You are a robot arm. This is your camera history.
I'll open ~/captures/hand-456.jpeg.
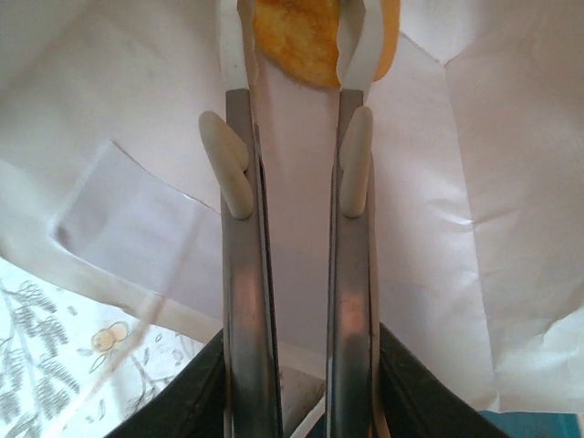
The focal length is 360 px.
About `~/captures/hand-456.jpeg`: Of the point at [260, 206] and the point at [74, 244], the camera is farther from the point at [74, 244].
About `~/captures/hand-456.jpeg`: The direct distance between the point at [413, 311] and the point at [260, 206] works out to 21.6 centimeters.
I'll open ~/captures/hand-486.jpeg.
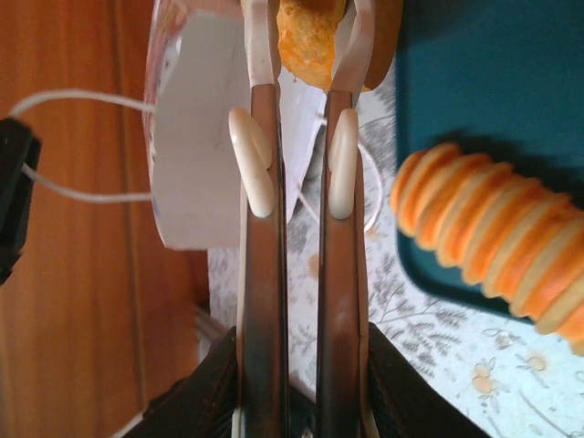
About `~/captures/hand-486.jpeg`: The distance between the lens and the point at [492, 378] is 23.3 centimeters.
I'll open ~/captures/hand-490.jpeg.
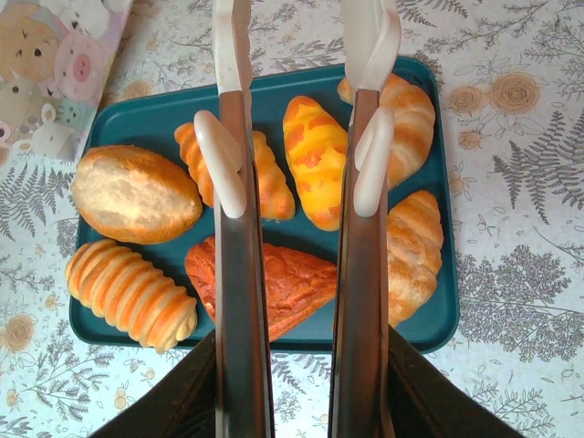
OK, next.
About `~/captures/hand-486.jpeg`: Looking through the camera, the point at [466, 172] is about 19.9 centimeters away.
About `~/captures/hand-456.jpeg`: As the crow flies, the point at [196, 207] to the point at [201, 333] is 7.0 centimeters.
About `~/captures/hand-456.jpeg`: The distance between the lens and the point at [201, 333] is 19.5 centimeters.
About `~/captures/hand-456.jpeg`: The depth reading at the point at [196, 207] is 20.1 centimeters.
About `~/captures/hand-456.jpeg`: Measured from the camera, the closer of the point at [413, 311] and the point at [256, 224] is the point at [256, 224].
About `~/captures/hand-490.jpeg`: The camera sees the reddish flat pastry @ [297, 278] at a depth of 28.6 centimeters.
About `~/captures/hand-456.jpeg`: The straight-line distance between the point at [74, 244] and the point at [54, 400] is 7.3 centimeters.
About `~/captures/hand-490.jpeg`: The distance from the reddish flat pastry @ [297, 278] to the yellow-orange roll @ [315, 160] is 10.0 centimeters.
